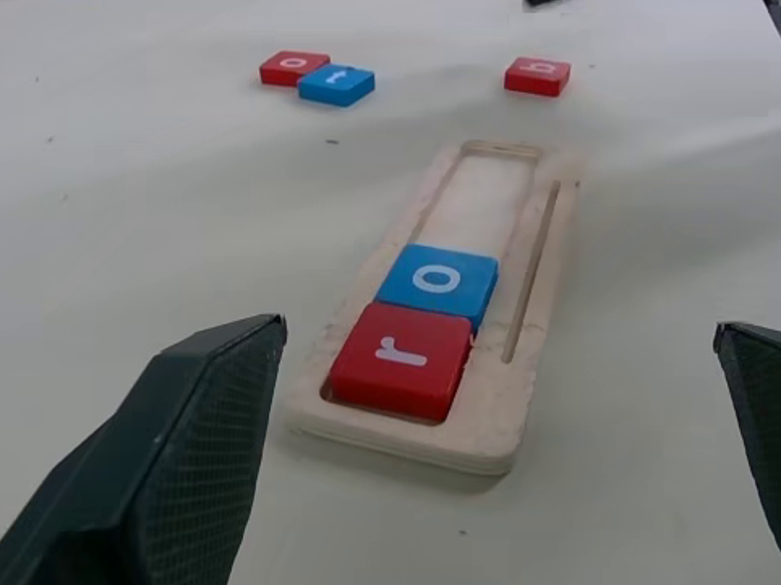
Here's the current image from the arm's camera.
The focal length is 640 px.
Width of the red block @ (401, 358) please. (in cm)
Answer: 3.4 centimetres.
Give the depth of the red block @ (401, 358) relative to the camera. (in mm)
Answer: 176 millimetres.
